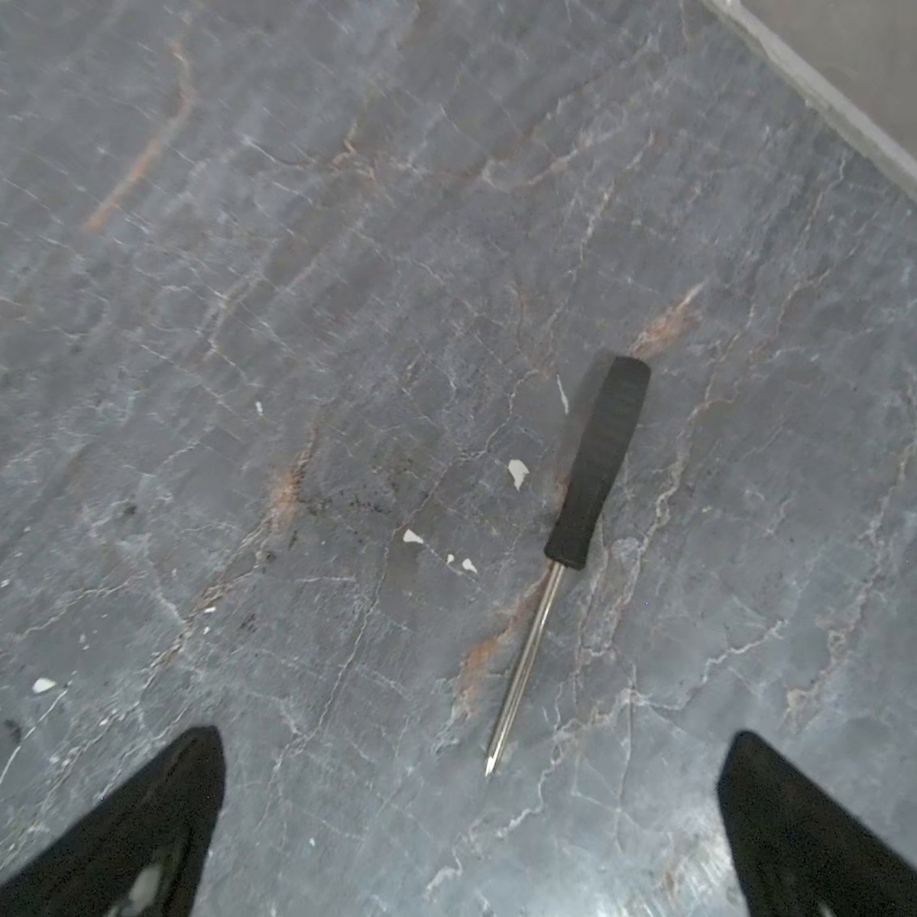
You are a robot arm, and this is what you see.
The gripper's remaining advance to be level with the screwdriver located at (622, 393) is 12 cm.
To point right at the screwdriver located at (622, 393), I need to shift 6 cm to the right and 2 cm up.
